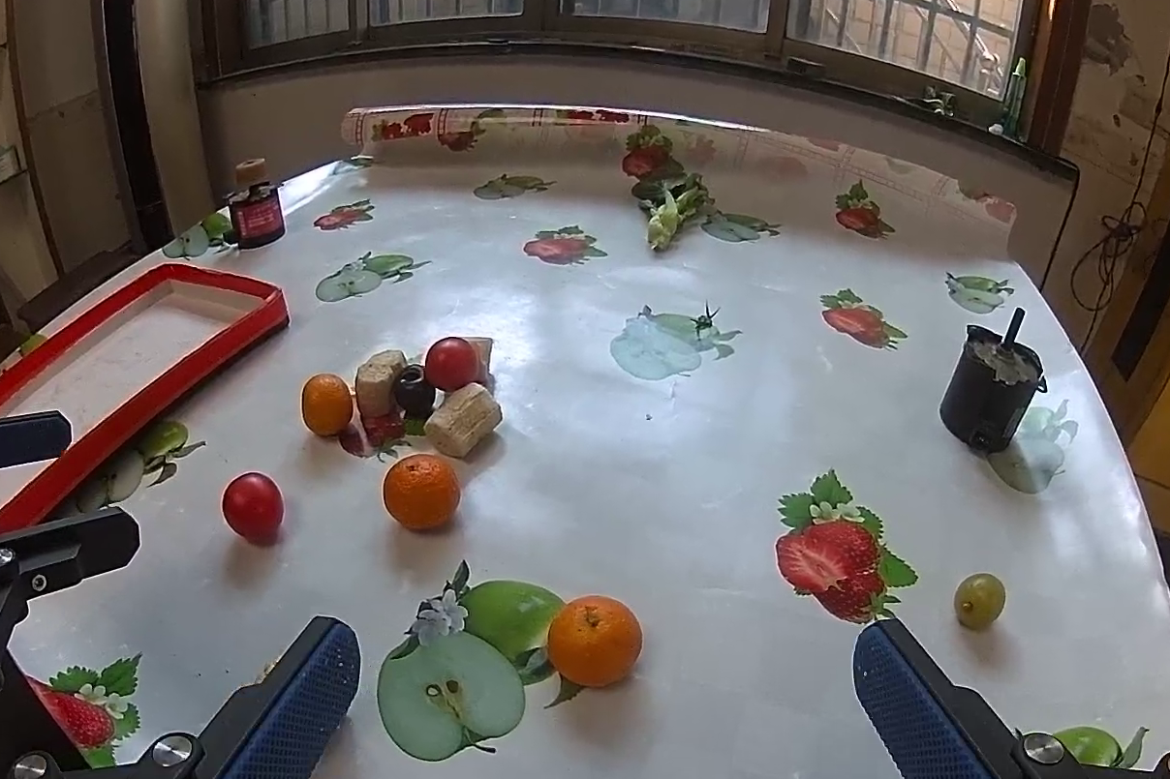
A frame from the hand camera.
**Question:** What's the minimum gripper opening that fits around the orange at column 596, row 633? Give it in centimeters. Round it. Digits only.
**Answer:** 4

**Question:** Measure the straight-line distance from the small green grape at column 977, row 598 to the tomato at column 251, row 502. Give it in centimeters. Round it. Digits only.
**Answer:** 34

